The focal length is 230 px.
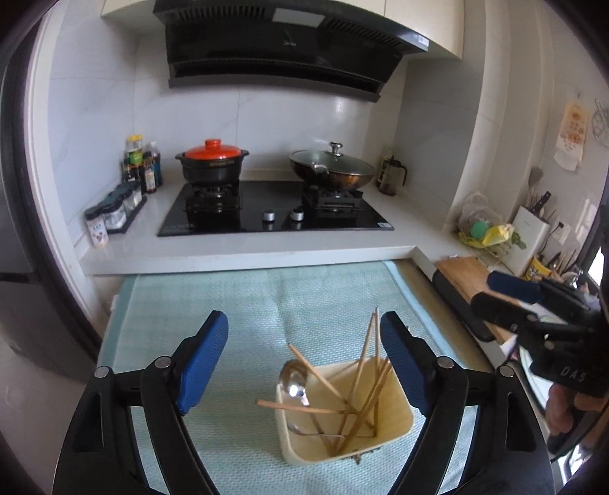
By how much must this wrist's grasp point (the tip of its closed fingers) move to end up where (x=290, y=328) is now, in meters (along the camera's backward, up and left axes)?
(-0.341, -0.123, 0.026)

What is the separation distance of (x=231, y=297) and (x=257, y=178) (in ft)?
2.161

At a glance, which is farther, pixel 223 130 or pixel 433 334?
pixel 223 130

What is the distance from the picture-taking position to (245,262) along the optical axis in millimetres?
571

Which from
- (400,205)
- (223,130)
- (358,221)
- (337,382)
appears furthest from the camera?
(400,205)

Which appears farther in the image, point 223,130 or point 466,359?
point 223,130

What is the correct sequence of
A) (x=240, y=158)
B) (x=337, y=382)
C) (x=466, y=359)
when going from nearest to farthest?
(x=337, y=382) < (x=466, y=359) < (x=240, y=158)

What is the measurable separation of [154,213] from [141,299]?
1.120ft

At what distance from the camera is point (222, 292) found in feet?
1.698

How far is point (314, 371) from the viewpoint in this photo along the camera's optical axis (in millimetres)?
272

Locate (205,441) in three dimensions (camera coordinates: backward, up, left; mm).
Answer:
(-252, -293, 151)

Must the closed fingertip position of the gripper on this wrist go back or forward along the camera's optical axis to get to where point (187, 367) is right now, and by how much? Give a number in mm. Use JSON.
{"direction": "back", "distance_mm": 58}

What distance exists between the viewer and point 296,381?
254 millimetres

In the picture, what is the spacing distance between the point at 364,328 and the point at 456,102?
0.889 meters

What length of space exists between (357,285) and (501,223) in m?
0.608

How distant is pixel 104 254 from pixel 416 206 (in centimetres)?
118.2

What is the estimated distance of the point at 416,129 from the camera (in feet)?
2.903

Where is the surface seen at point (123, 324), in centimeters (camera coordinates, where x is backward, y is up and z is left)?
(-38.8, -16.0, 39.3)

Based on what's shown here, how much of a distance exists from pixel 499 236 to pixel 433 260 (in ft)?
0.983

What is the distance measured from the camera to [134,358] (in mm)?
336

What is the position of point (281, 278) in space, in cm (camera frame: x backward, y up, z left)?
(-57.9, -6.5, 5.2)

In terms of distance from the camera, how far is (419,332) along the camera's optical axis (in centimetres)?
48.8

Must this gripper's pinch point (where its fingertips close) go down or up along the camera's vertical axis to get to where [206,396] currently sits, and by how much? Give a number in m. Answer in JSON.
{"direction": "down", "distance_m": 0.209}

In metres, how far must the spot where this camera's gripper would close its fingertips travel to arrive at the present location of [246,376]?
0.315

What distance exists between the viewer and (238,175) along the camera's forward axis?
744 millimetres

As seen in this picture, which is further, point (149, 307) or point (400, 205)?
point (400, 205)

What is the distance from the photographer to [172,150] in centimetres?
84.3
